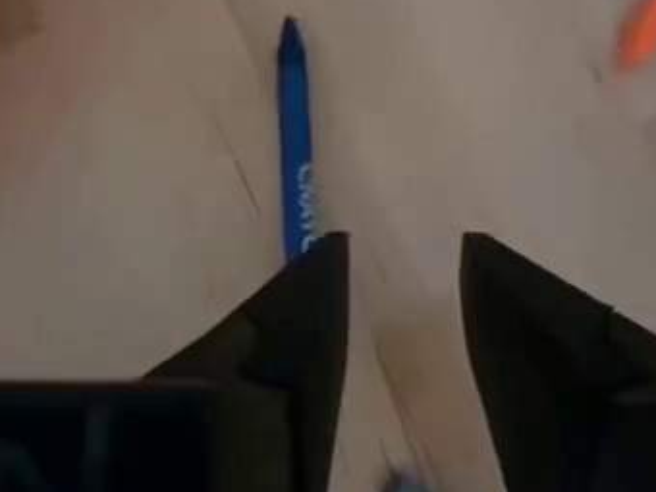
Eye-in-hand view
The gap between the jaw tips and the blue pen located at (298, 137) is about 0.058 m.
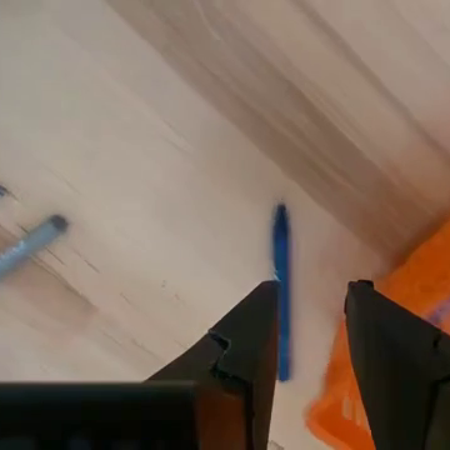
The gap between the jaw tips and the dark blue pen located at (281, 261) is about 0.073 m.
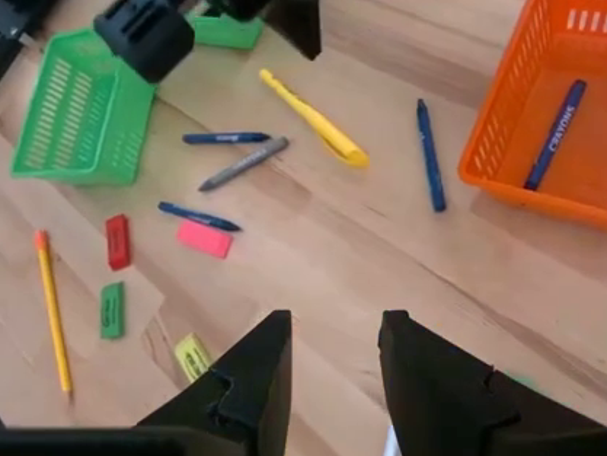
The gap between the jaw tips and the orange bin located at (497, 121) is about 0.229 m.
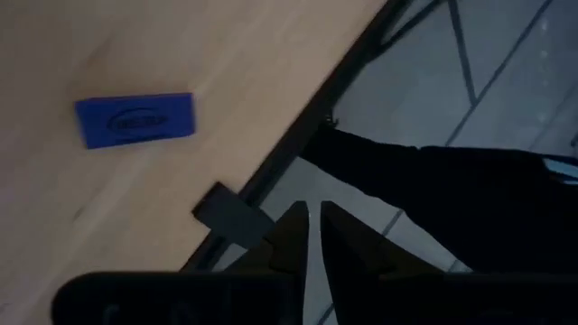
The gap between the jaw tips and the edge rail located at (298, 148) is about 0.100 m.
